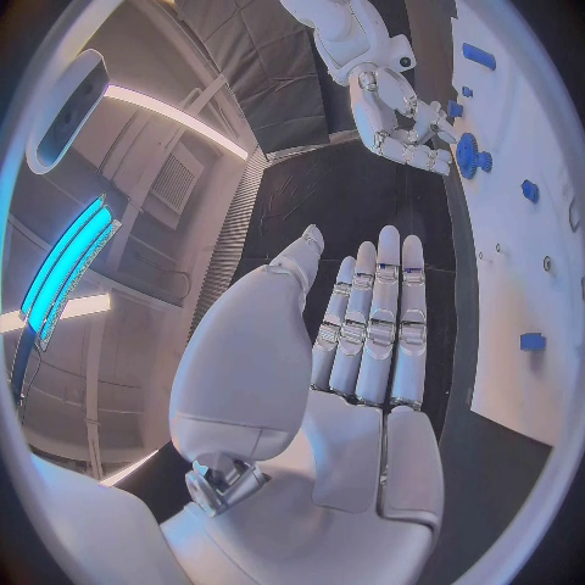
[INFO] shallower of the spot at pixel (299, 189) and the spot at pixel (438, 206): The spot at pixel (438, 206).
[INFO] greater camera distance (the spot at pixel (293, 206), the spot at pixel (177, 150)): The spot at pixel (177, 150).
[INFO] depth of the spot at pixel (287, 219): 102.2cm.
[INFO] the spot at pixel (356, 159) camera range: 85.9cm.
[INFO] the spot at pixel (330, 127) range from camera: 99.4cm.
